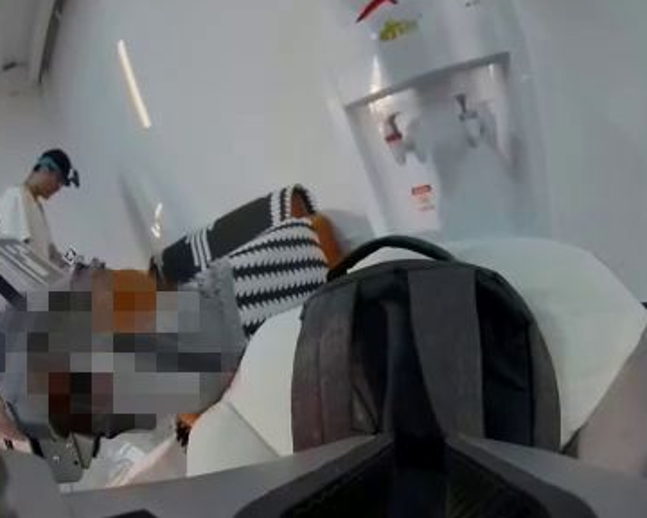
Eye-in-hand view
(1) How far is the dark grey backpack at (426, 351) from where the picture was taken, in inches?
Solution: 8.0 inches
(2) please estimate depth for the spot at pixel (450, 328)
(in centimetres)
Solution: 19.4 centimetres
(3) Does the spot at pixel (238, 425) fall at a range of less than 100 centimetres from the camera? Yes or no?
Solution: yes
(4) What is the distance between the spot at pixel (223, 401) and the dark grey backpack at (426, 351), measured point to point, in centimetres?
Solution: 47.0 centimetres
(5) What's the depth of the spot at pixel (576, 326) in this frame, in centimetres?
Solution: 18.4 centimetres
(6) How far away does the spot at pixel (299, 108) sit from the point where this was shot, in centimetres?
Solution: 78.8 centimetres
